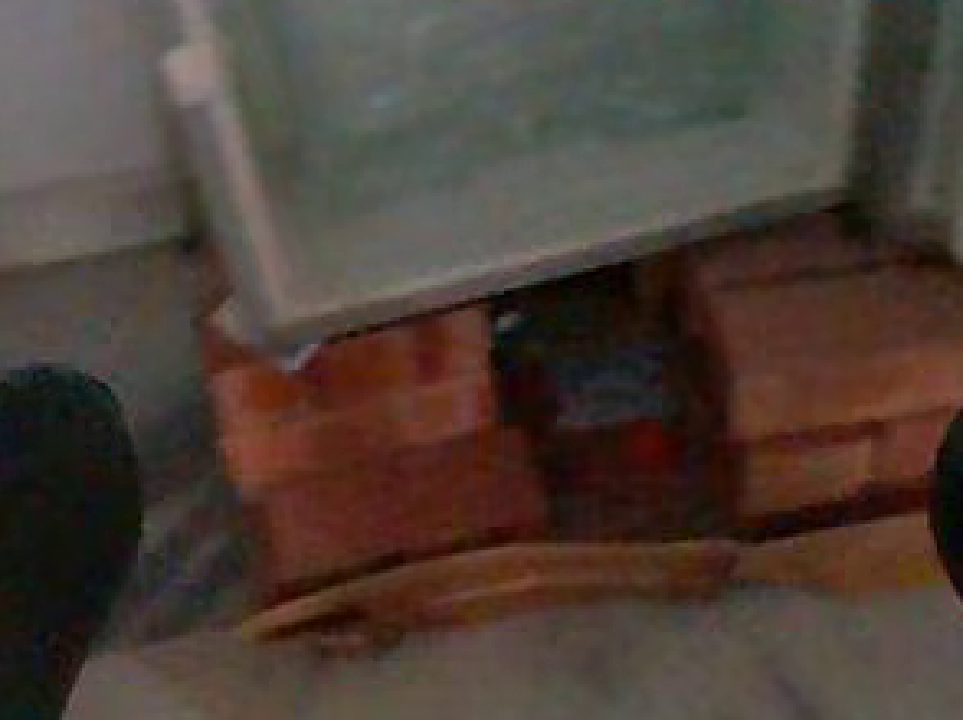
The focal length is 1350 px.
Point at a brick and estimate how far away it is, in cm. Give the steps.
Location: (470, 492)
Edges: (255, 542), (539, 476)
Span in pixels = sqrt((539 - 255)^2 + (542 - 476)^2) = 292 px
Actual span: about 21.6 cm
Distance from the camera = focal length * actual span / span in pixels = 1350 * 21.6 / 292 = 99.9 cm
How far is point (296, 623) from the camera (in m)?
0.959
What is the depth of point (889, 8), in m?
0.786
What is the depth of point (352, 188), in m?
0.952
